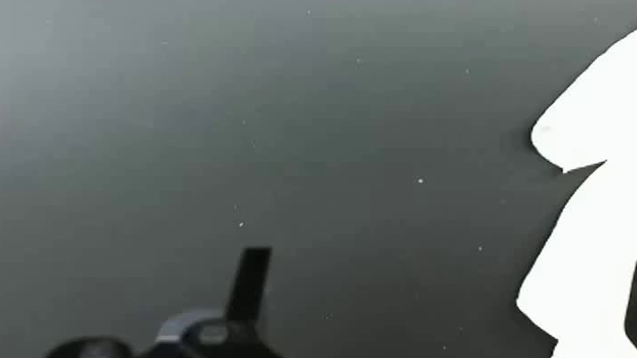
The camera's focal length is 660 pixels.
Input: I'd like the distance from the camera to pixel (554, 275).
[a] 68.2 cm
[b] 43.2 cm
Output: b
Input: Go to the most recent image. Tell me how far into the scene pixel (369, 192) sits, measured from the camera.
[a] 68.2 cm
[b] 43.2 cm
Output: b
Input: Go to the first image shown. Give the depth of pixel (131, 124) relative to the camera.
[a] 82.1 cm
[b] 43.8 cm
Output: b
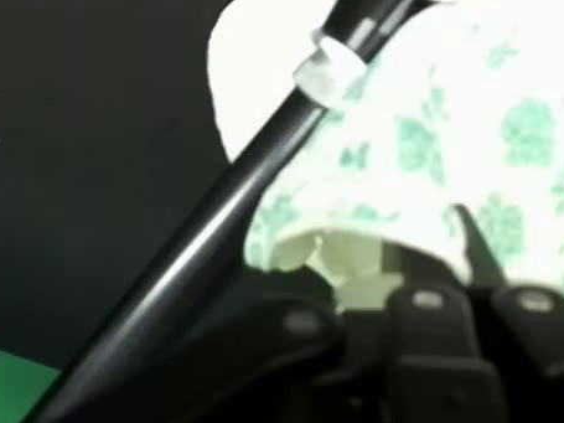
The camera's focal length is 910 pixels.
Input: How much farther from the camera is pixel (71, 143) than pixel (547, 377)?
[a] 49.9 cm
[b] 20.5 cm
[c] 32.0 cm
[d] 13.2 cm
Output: c
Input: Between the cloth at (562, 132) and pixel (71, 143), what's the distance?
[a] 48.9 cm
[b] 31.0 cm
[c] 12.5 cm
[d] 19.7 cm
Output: b
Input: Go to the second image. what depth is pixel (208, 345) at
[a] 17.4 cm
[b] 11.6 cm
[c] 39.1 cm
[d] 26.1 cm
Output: b
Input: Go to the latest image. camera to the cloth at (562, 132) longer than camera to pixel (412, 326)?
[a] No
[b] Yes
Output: b
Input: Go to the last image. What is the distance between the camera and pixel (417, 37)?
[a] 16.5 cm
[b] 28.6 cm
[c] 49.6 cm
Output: a
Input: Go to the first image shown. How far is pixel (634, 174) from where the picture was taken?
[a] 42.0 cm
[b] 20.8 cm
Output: a
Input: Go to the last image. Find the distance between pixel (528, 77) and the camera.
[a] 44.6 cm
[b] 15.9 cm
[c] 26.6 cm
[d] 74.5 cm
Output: b
